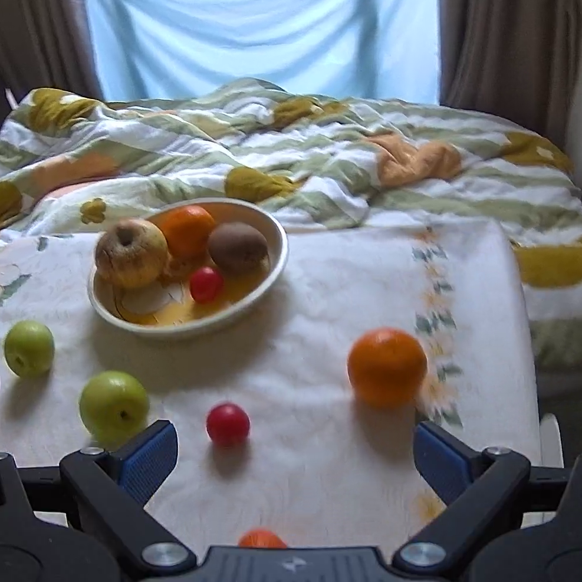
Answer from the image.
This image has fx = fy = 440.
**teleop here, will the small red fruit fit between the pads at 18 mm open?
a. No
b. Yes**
a

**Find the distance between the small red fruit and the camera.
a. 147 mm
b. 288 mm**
b

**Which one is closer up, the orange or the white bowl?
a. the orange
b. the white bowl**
a

